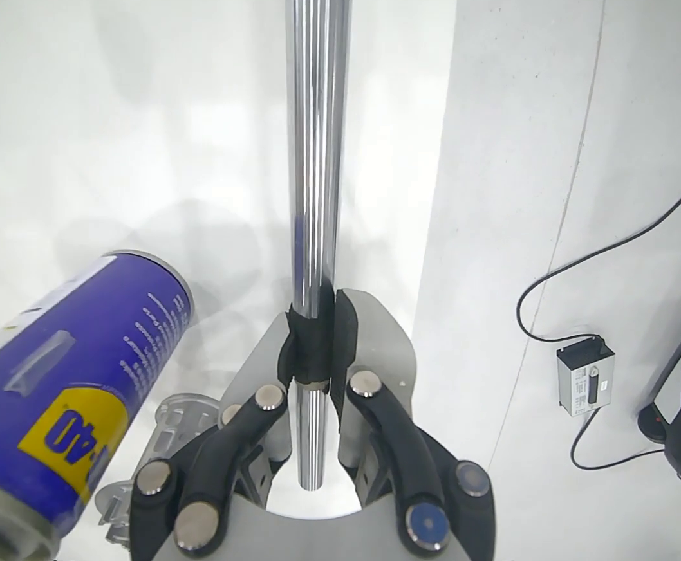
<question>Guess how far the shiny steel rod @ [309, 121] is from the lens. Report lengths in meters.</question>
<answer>Looks like 0.082 m.</answer>
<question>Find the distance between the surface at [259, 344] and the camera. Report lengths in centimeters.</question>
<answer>Roughly 10.5 cm.</answer>
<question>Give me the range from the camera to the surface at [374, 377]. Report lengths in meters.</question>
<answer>Approximately 0.082 m.</answer>
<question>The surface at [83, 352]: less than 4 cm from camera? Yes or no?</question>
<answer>No.</answer>
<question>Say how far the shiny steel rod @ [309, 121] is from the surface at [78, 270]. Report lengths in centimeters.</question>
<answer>approx 11.3 cm</answer>
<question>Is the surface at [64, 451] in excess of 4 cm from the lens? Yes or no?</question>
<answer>Yes.</answer>
